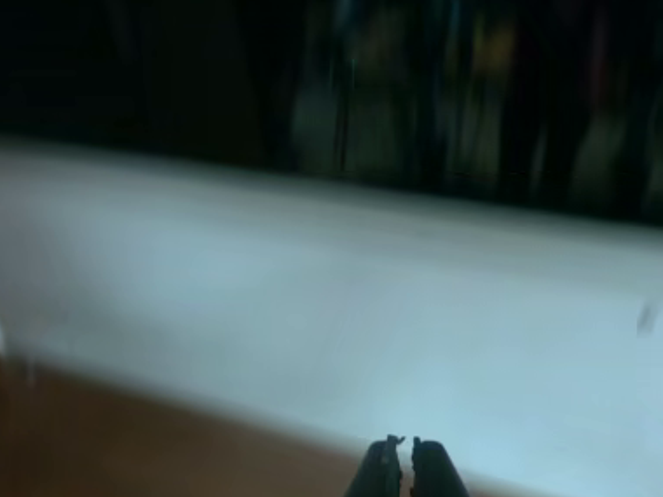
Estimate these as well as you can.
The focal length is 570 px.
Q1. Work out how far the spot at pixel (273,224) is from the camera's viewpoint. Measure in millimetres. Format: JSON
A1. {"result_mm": 672}

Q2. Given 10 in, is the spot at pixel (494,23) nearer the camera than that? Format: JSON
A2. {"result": false}

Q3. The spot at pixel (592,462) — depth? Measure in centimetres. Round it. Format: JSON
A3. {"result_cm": 64}

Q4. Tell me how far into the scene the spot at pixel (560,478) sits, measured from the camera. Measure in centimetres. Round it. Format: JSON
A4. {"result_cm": 68}

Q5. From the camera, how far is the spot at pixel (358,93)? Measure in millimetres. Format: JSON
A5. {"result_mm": 609}

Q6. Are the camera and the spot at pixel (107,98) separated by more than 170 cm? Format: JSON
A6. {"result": false}

